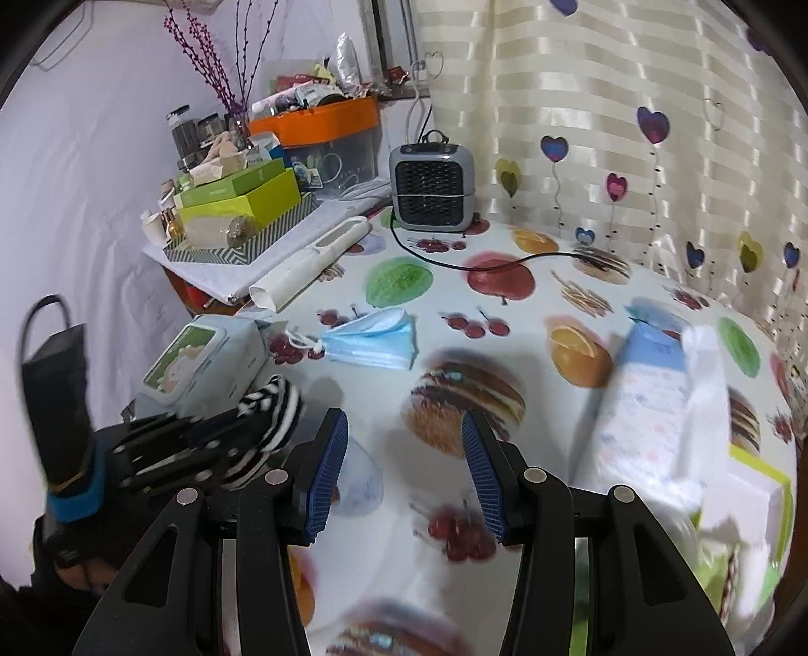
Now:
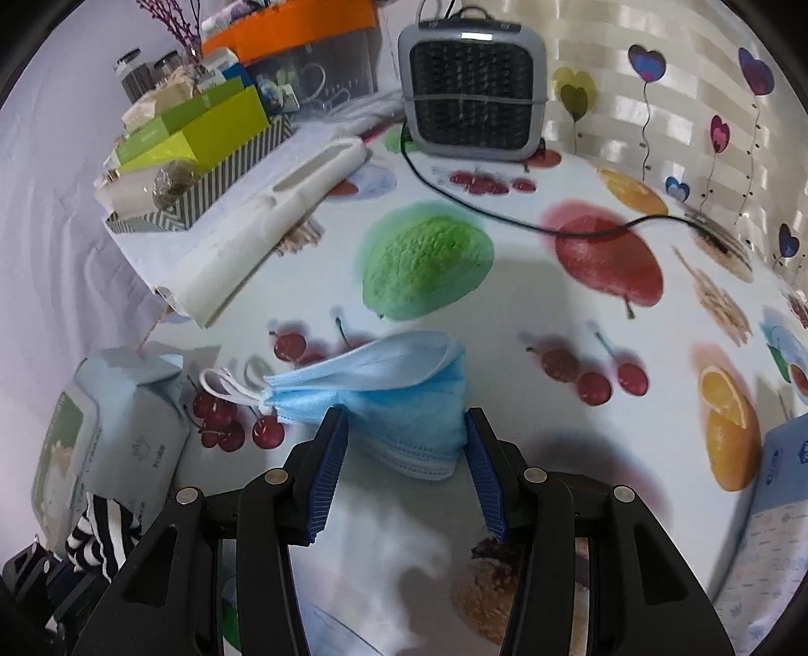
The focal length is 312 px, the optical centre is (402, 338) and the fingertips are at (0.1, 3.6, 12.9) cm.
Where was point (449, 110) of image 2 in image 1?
[417, 202]
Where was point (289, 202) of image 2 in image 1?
[326, 252]
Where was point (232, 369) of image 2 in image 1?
[296, 330]
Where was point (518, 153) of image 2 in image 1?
[457, 226]
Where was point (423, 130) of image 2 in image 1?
[402, 214]
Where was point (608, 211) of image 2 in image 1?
[508, 255]
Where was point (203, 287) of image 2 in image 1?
[282, 289]
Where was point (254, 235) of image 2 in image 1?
[309, 267]
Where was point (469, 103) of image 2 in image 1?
[428, 198]
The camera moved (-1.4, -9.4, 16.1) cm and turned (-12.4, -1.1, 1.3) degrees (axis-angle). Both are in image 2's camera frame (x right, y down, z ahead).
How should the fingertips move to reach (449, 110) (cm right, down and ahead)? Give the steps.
Same point in image 1: (417, 202)
Lens distortion: too large to triangulate
Estimated depth ≈ 19.8 cm
Right of the camera ≈ 3.8 cm
Down from the camera ≈ -18.3 cm
From the fingertips = (right, down, depth) − fingertips = (3.8, -18.3, 19.8) − (0.1, 3.6, 12.9) = (3.7, -21.9, 6.9) cm
Would the fingertips close on that exact spot? no
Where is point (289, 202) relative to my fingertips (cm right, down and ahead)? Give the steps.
Same point in image 1: (326, 252)
Lens distortion: too large to triangulate
Estimated depth ≈ 19.7 cm
Right of the camera ≈ -8.1 cm
Down from the camera ≈ -9.7 cm
From the fingertips = (right, down, depth) − fingertips = (-8.1, -9.7, 19.7) − (0.1, 3.6, 12.9) = (-8.2, -13.3, 6.8) cm
Would the fingertips close on that exact spot? no
